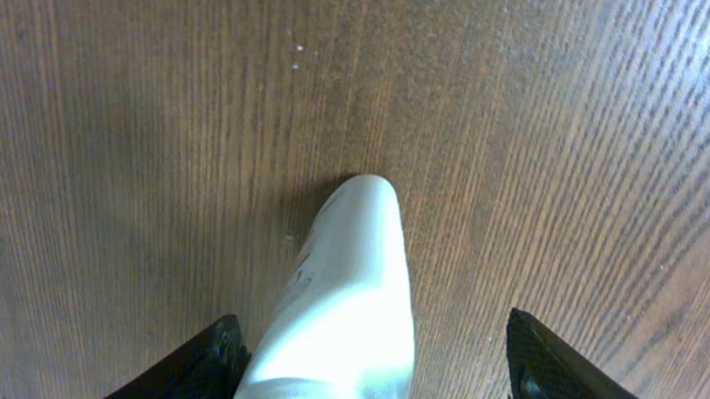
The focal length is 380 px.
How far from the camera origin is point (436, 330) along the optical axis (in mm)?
172

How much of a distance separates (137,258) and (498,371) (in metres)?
0.180

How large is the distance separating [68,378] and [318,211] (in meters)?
0.184

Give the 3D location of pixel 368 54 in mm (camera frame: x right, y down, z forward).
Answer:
(5, -55, 142)

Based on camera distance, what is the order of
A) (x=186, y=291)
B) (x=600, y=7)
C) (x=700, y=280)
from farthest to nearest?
(x=186, y=291) → (x=700, y=280) → (x=600, y=7)

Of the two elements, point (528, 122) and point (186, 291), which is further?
point (186, 291)

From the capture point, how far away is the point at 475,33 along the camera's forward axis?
0.135 m

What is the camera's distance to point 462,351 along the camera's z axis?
17.4 centimetres

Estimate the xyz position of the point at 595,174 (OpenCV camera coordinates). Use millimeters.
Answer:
(92, -9, 143)

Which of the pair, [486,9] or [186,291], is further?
[186,291]

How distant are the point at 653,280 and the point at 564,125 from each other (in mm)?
75

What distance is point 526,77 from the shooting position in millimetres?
137

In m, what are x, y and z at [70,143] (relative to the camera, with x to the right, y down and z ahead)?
(-0.129, -0.026, 0.173)

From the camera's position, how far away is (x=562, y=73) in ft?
0.441

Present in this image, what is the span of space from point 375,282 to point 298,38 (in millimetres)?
104

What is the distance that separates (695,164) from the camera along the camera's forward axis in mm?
137

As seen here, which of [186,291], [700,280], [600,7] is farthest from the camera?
[186,291]

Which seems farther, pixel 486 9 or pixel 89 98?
pixel 89 98

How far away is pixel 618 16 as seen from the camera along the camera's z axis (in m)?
0.127

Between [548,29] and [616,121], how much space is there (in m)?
0.042

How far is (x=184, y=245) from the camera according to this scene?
0.587 ft

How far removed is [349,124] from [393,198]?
0.034 metres

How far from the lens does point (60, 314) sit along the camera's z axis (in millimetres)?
204
